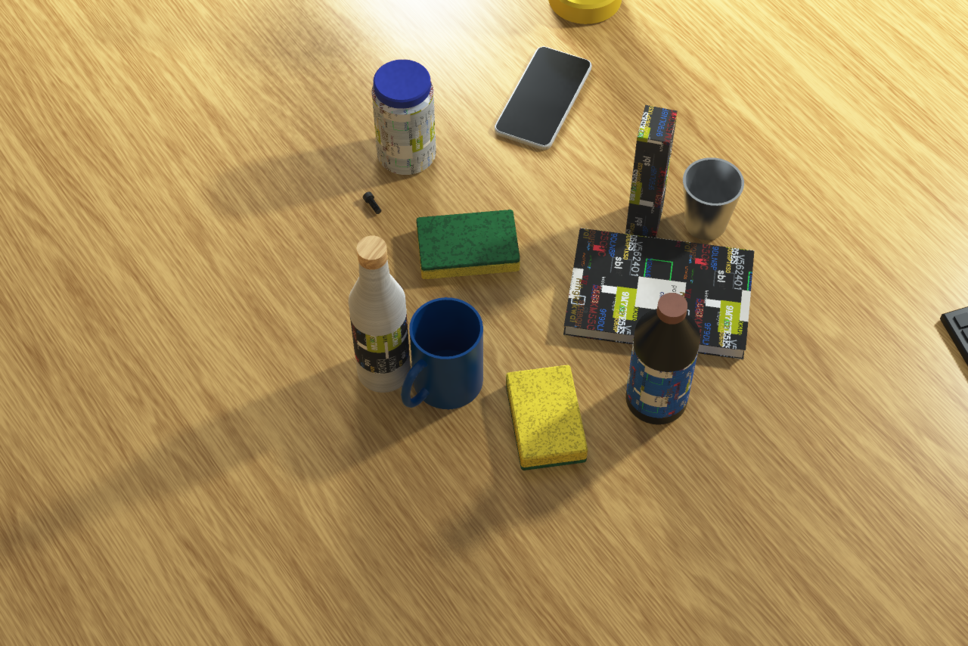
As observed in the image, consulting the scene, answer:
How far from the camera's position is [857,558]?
167.0cm

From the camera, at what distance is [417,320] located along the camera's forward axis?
172.4 centimetres

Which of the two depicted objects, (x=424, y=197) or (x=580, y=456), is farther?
(x=424, y=197)

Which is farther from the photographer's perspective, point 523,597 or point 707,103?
point 707,103

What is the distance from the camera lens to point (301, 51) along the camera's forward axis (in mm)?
2063

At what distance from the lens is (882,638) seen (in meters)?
1.622

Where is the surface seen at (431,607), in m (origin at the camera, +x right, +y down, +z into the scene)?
(-0.054, 0.291, 1.641)

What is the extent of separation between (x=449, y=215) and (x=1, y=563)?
24.96 inches

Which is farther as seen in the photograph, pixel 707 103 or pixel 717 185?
pixel 707 103

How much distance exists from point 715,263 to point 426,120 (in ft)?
1.229

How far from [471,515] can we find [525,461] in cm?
8.1

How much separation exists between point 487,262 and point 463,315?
0.128m

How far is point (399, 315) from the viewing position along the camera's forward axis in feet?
5.500

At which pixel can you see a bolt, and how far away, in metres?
(370, 200), 1.917 metres

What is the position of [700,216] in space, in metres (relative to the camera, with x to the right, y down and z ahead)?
(0.250, -0.123, 1.853)

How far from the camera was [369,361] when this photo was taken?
173.3 cm

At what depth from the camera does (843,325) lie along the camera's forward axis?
72.06 inches

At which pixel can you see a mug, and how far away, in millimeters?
(445, 338), 1788 millimeters

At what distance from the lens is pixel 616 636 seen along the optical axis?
162.3 cm
